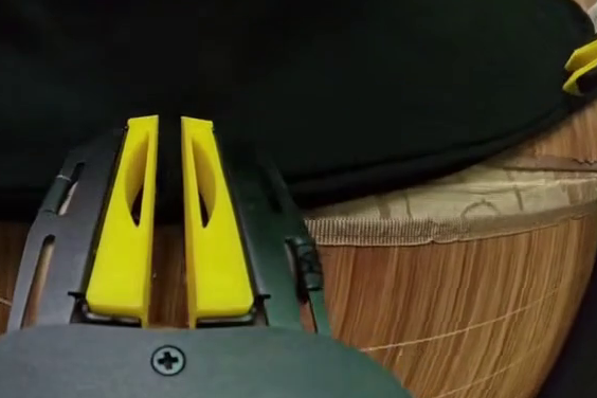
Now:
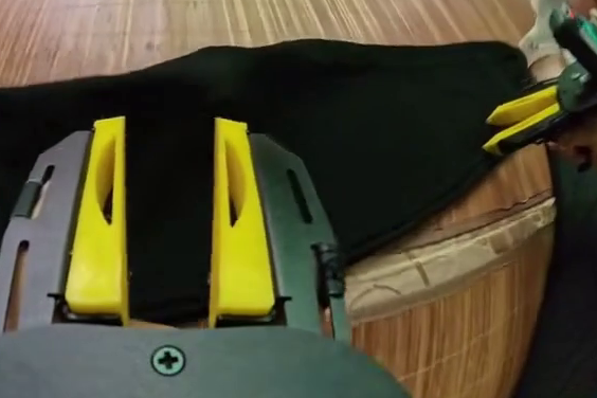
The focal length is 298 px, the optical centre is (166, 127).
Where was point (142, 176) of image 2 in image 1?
[236, 24]
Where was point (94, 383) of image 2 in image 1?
on the gripper
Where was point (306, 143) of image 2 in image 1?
[418, 22]
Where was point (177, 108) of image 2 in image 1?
out of view
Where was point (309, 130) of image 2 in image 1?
[420, 11]
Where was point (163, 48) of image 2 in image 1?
out of view
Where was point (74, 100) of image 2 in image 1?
out of view
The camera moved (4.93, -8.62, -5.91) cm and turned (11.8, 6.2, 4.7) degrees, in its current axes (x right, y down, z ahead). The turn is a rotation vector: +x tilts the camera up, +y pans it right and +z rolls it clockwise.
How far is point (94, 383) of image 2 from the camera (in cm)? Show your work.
In image 1: it moves with the camera, so can't triangulate
Depth ≈ 4.1 cm
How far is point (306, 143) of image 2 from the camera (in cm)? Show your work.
In image 1: (418, 22)
Lens distortion: too large to triangulate
Depth ≈ 31.0 cm
